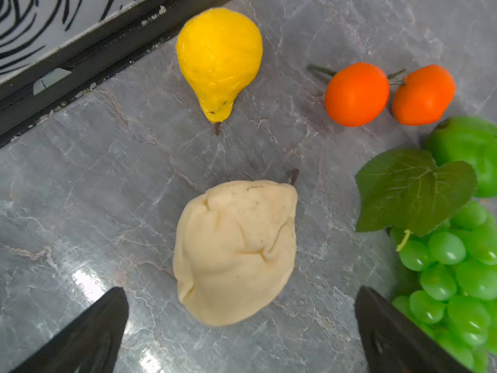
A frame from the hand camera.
(1) If a scanner read the photo column by column starting from the right, which would it reach first: the yellow pear or the grape leaf?
Solution: The grape leaf
(2) If I slice the image with a vertical cut through the gripper, which piece, right or left, would not contain the grape leaf?
Solution: Left
